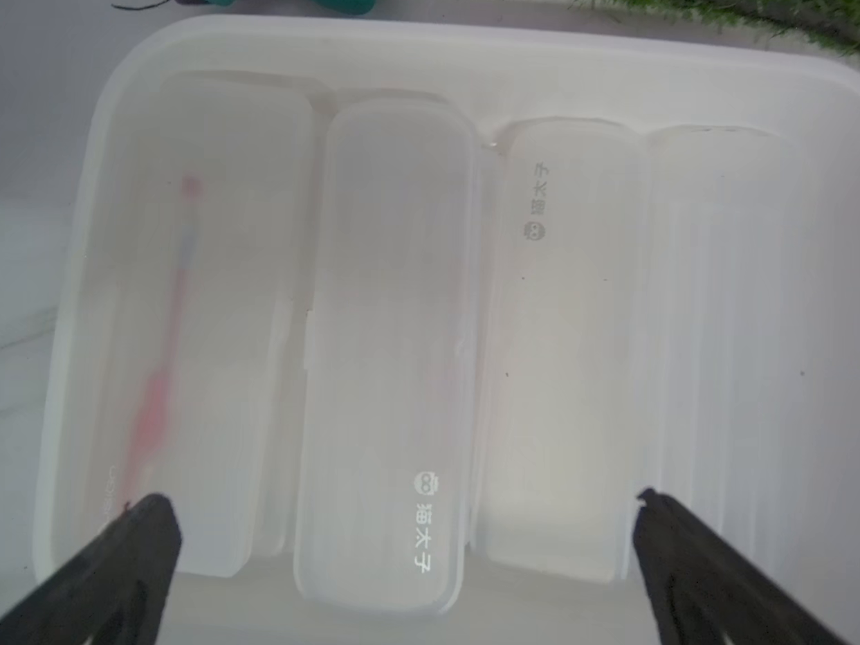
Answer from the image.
Project the fingertip-to-frosted pencil cases at (x=386, y=316) vector onto the approach axis: how long is it, in inches? Leave out the unit.
4.6

Is the white storage box at (x=552, y=44) within 2 inches of the gripper's line of approach? Reply YES or NO.
NO

I need to line up with the frosted pencil cases at (x=386, y=316). How far sideways, in inches? Leave out the unit. Positive means right.
-0.5

How far ahead along the tool axis is the white storage box at (x=552, y=44) from the TCP, in inches? Leave out the unit.
6.1

